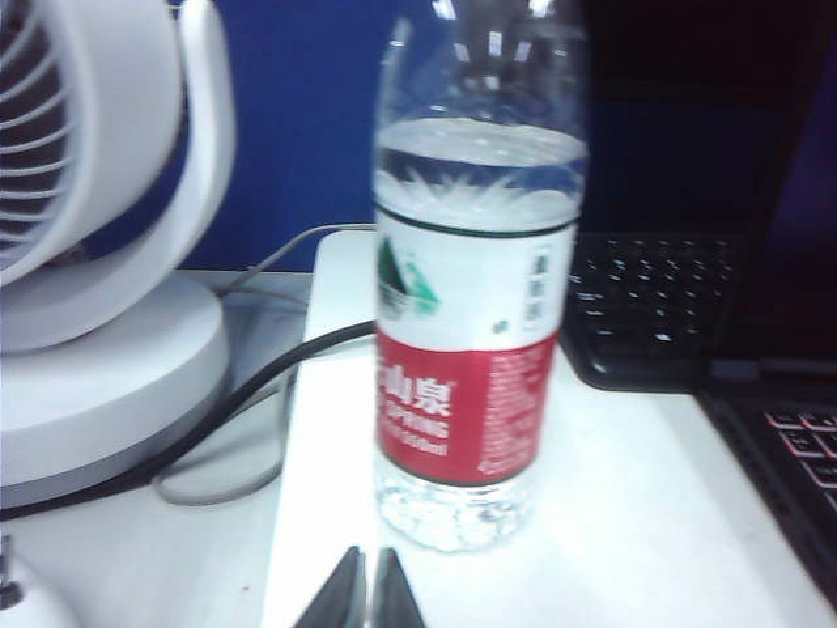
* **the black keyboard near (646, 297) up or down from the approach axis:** Down.
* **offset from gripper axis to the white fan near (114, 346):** Left by 0.170 meters, down by 0.099 meters.
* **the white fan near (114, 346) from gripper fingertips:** 0.295 meters.
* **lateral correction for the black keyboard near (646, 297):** Right.
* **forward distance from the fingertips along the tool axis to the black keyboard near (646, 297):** 0.264 meters.
